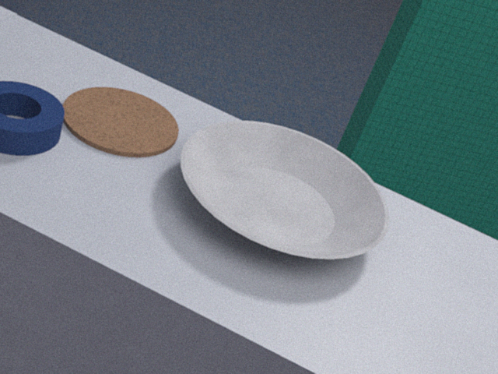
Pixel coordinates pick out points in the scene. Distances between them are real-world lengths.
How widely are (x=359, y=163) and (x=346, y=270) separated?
4.484 ft

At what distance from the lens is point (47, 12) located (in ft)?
9.893

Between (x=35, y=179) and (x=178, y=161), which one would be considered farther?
(x=178, y=161)

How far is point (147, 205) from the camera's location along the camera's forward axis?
48.7 cm

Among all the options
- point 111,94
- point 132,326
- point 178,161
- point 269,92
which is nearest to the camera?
point 132,326

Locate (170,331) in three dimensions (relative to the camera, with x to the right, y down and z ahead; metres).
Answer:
(-0.046, 0.086, 0.437)

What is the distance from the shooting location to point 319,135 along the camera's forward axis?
9.448ft

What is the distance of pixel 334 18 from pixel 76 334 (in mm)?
3691

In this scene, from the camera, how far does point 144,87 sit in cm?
60.9

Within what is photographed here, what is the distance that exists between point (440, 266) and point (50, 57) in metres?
0.350

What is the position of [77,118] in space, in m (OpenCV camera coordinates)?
(-0.125, -0.050, 0.536)

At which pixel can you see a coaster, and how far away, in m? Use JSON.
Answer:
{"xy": [120, 121], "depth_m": 0.549}

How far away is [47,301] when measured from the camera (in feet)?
1.516

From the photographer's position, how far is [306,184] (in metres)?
0.559

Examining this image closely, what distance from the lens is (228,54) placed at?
3.209m

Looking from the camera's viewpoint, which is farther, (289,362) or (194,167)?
(194,167)

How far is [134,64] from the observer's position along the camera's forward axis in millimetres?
2884

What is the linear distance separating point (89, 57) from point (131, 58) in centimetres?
234.9
